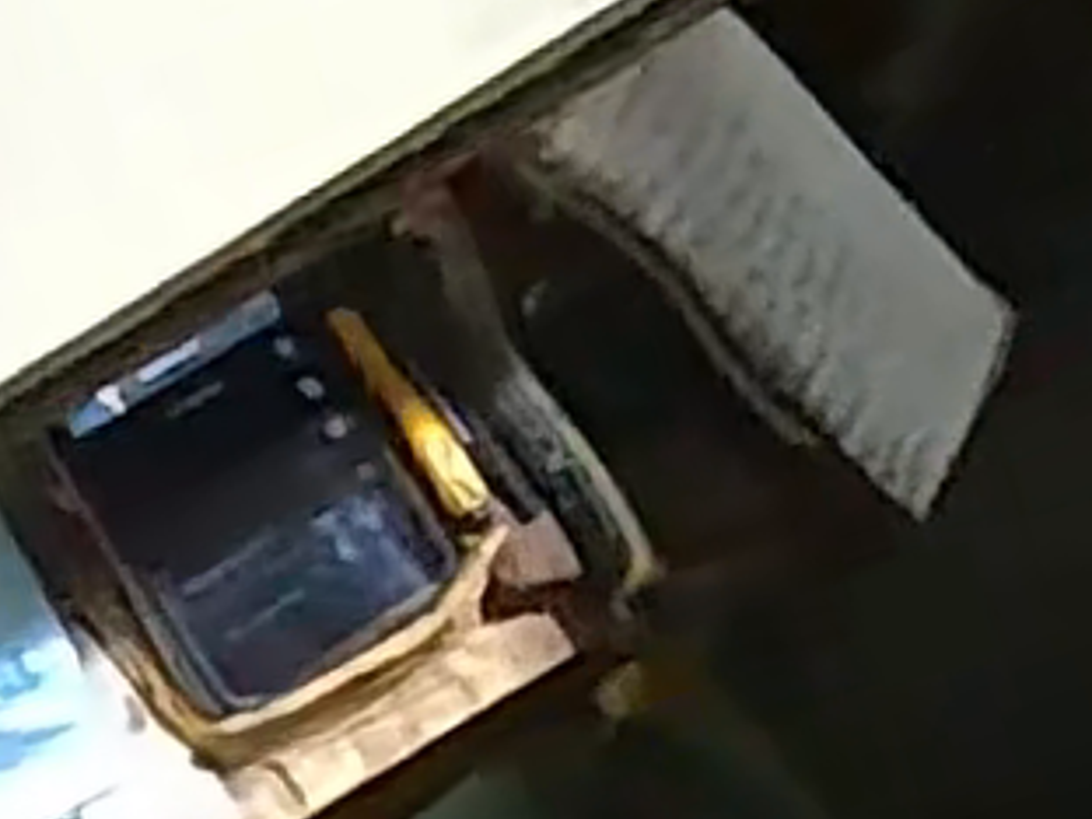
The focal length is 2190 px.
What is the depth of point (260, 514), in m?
0.57
